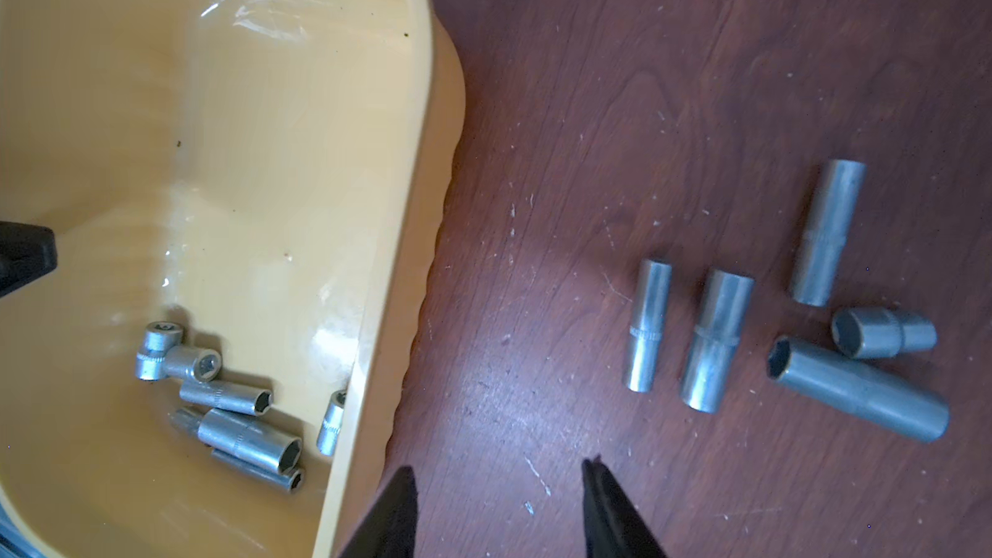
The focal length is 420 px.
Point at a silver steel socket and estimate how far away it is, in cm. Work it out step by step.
Location: (650, 301)
Edge pixels: (635, 391), (657, 260)
Size in pixels = √((657 − 635)² + (391 − 260)²) = 133 px
Actual size ≈ 4.6 cm
Distance from the camera = focal length × actual size / size in pixels = 420 × 4.6 / 133 = 14.5 cm
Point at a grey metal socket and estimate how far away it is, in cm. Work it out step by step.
Location: (868, 393)
Edge pixels: (849, 413), (868, 365)
Size in pixels = √((868 − 849)² + (413 − 365)²) = 52 px
Actual size ≈ 1.6 cm
Distance from the camera = focal length × actual size / size in pixels = 420 × 1.6 / 52 = 12.9 cm
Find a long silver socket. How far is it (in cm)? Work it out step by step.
Location: (729, 288)
Edge pixels: (698, 409), (733, 273)
Size in pixels = √((733 − 698)² + (409 − 273)²) = 140 px
Actual size ≈ 4.6 cm
Distance from the camera = focal length × actual size / size in pixels = 420 × 4.6 / 140 = 13.8 cm
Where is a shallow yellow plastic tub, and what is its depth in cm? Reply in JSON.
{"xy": [226, 80], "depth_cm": 18.9}
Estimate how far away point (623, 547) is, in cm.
6.9
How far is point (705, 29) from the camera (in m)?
0.146
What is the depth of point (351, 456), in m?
0.124
